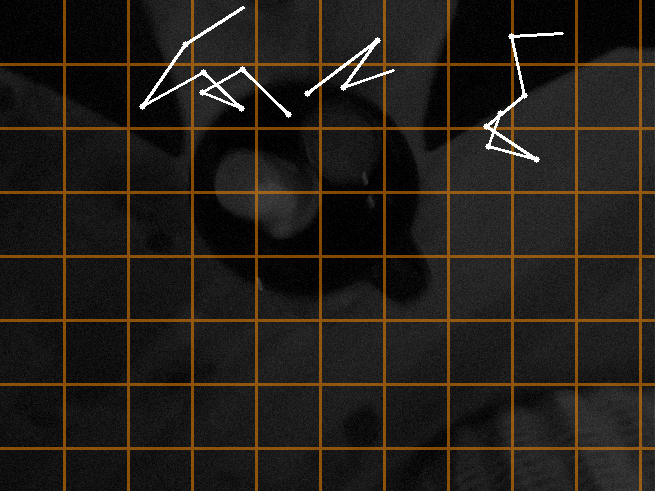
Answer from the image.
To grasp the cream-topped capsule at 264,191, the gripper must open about 2.9 cm.
